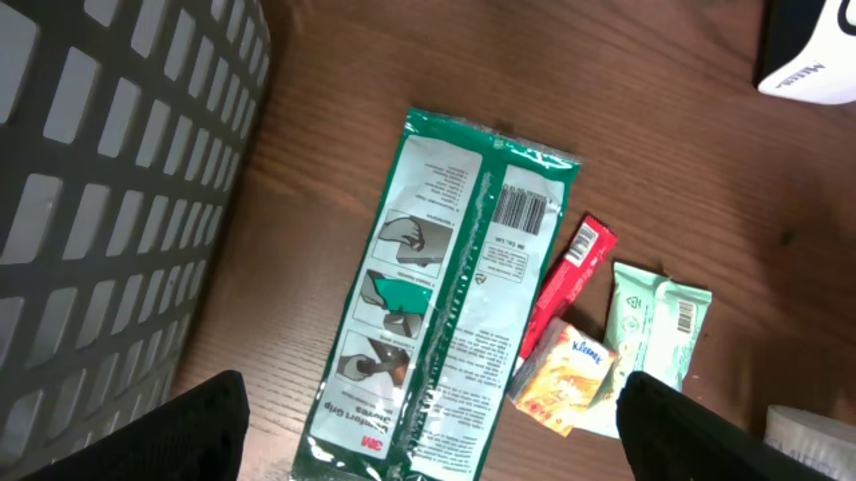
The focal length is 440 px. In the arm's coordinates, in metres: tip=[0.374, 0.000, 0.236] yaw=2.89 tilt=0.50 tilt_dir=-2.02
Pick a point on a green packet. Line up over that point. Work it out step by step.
Green packet: at (474, 202)
Spot straight below the gripper: (396, 296)
Gap right in the picture ≈ 0.057 m
Gap up in the picture ≈ 0.071 m
Picture right, in the arm's axes = (cos(yaw), sin(yaw)) = (cos(2.89), sin(2.89)) = (-0.969, 0.249)
Picture up, in the arm's axes = (-sin(yaw), cos(yaw)) = (-0.249, -0.969)
Move = gap right · picture right + gap up · picture up = 0.057 · (-0.969, 0.249) + 0.071 · (-0.249, -0.969) = (-0.073, -0.055) m
Target = tip + move = (0.374, 0.000) + (-0.073, -0.055) = (0.301, -0.055) m
Distance to move = √((-0.073)² + (-0.055)²) = 0.091 m
Lined up before moving (within 0.02 m)? 0.091 ≥ 0.02, so no
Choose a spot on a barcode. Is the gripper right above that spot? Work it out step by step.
Barcode: at (522, 206)
Spot straight below the gripper: (396, 296)
Gap right in the picture ≈ 0.094 m
Gap up in the picture ≈ 0.070 m
Picture right, in the arm's axes = (cos(yaw), sin(yaw)) = (cos(2.89), sin(2.89)) = (-0.969, 0.249)
Picture up, in the arm's axes = (-sin(yaw), cos(yaw)) = (-0.249, -0.969)
Move = gap right · picture right + gap up · picture up = 0.094 · (-0.969, 0.249) + 0.070 · (-0.249, -0.969) = (-0.109, -0.044) m
Target = tip + move = (0.374, 0.000) + (-0.109, -0.044) = (0.265, -0.044) m
Distance to move = √((-0.109)² + (-0.044)²) = 0.118 m
Lined up (within 0.02 m)? 0.118 ≥ 0.02, so no
